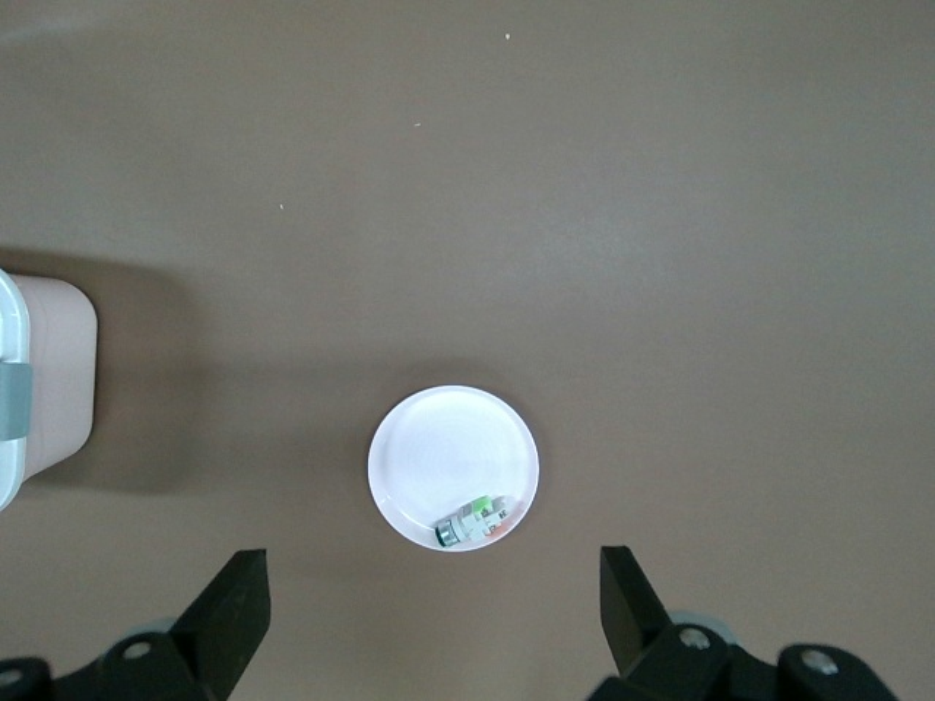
**Please tell me the depth of the pale pink plate at <440, 454> as seen from the camera.**
~62.2 cm.

**What's the pale pink plate at <440, 454>'s width?**
~18.5 cm.

